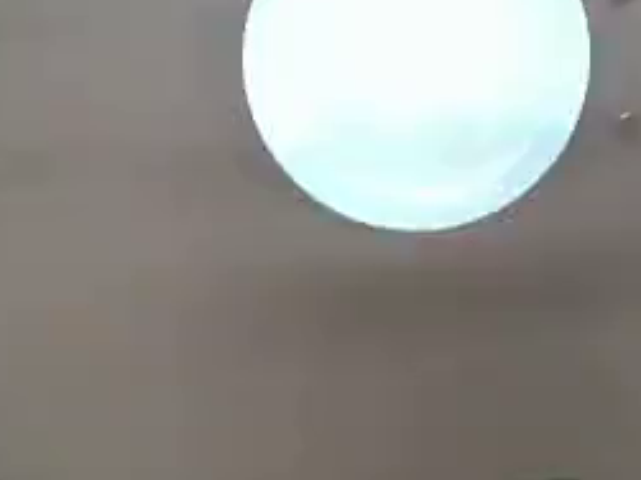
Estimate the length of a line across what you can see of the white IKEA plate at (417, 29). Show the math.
Physical size ~ 18.3 cm
Opposite edges: (243, 57), (588, 57)
Size in pixels = 588 - 243 = 345 px
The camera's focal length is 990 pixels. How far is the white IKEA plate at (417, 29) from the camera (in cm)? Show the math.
Distance = focal length * physical size / size in pixels = 990 * 18.3 / 345 = 52.5 cm
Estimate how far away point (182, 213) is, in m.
0.575
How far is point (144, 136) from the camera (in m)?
0.567
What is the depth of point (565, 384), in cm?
57.9
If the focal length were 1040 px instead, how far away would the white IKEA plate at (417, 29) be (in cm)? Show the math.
Distance = focal length * physical size / size in pixels = 1040 * 18.3 / 345 = 55.2 cm
